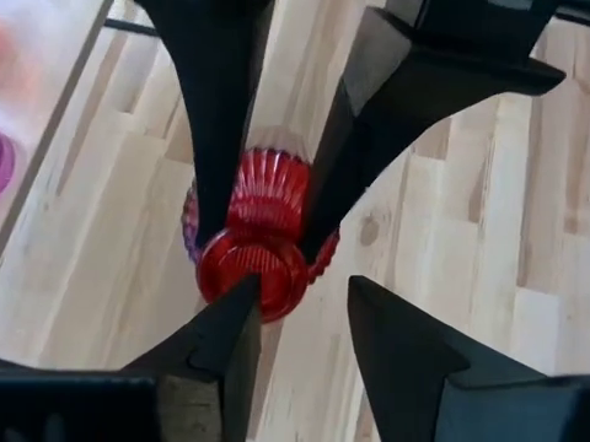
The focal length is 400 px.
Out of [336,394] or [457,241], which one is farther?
[457,241]

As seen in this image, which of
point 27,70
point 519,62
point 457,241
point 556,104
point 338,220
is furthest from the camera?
point 556,104

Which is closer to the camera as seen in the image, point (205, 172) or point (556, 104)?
point (205, 172)

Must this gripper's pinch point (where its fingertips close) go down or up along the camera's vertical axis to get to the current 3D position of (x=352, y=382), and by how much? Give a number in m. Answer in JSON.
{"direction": "down", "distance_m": 0.135}

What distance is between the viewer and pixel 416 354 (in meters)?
0.069

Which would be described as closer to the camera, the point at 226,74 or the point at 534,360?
the point at 226,74

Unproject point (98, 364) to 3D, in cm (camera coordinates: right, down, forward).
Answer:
(-19.1, 13.9, 37.4)

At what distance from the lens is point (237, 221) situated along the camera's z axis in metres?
0.113

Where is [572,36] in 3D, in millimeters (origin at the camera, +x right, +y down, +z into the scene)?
(339, -227, 503)

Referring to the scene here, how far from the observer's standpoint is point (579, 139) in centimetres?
46.5

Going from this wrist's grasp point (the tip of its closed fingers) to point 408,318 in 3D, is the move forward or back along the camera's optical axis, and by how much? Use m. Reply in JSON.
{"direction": "back", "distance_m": 0.031}

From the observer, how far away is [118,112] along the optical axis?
0.445 meters

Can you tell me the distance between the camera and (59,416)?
0.034 metres

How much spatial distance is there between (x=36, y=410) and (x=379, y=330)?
64 mm

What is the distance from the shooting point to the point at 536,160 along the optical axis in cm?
45.5

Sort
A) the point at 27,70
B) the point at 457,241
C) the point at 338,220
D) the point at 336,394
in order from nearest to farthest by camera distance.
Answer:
the point at 338,220 < the point at 27,70 < the point at 336,394 < the point at 457,241

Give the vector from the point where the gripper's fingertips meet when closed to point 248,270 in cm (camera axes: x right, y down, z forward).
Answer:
(-1.7, -0.7, -0.3)

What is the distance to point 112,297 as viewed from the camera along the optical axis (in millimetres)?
391

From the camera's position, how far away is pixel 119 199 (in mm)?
418

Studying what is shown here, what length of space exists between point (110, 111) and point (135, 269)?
0.188 m

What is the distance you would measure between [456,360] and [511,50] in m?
0.060

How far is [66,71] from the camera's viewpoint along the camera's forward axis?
29.4cm

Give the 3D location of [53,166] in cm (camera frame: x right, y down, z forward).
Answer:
(-26.7, -6.0, 42.4)

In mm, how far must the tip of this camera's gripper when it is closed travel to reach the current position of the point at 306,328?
297

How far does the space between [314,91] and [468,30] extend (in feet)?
1.326

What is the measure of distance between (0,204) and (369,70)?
0.924 feet

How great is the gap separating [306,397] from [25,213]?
1.145ft
